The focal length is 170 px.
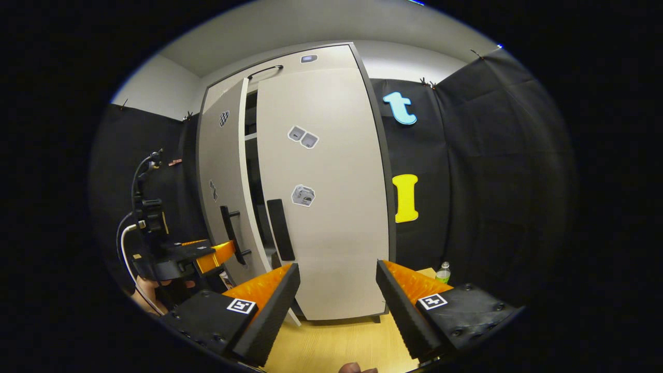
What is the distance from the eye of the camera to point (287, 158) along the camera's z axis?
0.341 metres

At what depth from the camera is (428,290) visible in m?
0.073

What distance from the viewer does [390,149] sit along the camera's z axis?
3.070 ft

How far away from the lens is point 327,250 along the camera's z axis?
353 millimetres

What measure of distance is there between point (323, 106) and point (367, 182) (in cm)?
21.3

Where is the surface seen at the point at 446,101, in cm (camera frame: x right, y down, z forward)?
(78.4, -69.8, 78.1)

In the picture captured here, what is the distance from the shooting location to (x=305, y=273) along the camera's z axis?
36.7 centimetres

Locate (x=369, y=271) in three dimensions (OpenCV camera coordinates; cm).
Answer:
(8.9, 22.4, 35.3)

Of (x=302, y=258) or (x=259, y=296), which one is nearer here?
(x=259, y=296)

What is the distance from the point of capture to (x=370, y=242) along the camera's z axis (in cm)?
34.2

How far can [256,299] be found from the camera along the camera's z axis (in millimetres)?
74

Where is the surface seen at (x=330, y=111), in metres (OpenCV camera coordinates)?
(-0.004, -0.196, 0.323)

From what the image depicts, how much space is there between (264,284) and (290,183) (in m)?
0.269

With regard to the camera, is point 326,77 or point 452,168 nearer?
point 326,77

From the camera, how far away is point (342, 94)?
0.316 meters

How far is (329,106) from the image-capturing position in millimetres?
323

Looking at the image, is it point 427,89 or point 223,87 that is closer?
point 223,87

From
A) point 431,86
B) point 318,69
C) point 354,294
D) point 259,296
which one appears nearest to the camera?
point 259,296

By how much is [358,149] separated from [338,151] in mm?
41

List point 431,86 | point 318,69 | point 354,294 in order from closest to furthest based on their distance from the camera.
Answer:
point 318,69 → point 354,294 → point 431,86

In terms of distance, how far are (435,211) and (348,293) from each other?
2.903 feet

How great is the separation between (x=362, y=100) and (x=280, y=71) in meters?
0.249

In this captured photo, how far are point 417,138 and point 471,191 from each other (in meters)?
0.514
